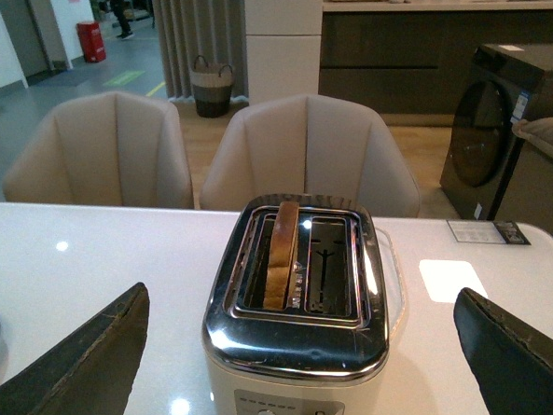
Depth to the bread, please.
338 millimeters

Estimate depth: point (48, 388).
62 millimeters

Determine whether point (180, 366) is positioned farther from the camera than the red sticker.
I can't tell, because I don't see any red sticker.

